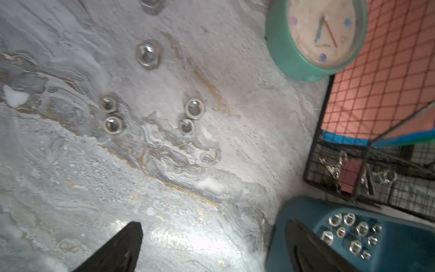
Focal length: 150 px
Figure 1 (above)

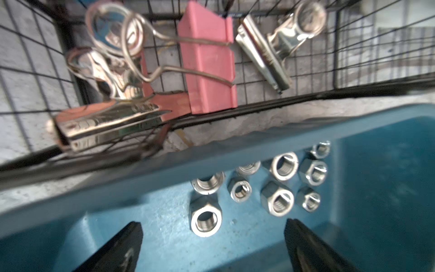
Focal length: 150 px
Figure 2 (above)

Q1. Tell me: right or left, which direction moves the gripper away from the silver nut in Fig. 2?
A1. Left.

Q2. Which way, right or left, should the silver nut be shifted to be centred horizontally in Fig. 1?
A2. Right.

